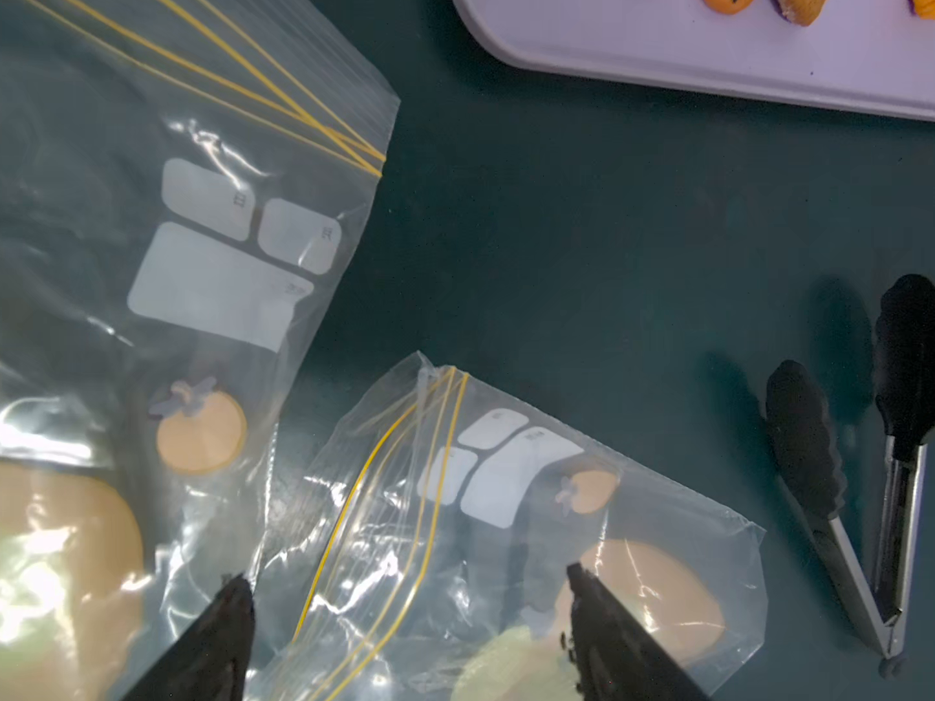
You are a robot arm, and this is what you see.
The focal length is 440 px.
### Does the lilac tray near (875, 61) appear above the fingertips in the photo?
Yes.

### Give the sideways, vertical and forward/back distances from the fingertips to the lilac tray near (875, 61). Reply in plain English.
23.2 cm to the right, 11.5 cm up and 19.7 cm forward, gripper frame.

